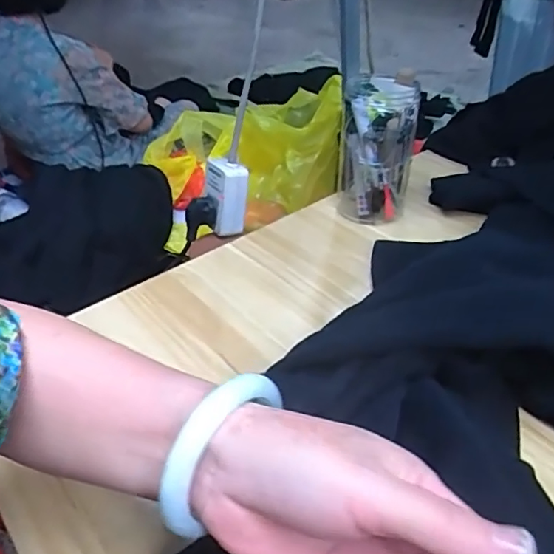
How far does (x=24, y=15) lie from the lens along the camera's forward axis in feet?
4.391

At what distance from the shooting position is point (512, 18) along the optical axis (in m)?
2.003

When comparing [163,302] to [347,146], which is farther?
[347,146]

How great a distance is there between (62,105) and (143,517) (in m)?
1.253

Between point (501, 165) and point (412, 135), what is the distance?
0.155 metres

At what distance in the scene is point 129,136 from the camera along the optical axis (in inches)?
64.58

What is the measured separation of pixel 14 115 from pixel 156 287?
107.7cm

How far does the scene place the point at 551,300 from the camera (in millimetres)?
403

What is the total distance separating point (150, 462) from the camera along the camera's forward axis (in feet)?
0.730

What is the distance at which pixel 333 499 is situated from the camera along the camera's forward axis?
17.7cm

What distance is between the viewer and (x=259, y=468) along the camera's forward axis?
0.188 metres

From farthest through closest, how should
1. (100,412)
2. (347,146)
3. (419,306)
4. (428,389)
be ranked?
(347,146), (419,306), (428,389), (100,412)

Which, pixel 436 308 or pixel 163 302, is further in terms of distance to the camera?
pixel 163 302

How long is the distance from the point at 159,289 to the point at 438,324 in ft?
0.965

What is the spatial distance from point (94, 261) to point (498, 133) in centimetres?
59.9

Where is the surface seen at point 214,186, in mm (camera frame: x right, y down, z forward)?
(-78, -113, 665)

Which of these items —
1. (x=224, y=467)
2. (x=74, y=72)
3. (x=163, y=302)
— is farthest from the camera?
(x=74, y=72)

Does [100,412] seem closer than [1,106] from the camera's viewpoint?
Yes

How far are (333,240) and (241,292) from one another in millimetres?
131

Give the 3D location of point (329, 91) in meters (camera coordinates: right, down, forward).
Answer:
(0.070, -0.248, 0.714)

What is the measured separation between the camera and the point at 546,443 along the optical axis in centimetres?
39.0

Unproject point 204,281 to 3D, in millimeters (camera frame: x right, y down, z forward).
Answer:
(-77, 4, 561)

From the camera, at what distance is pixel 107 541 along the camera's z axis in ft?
1.141
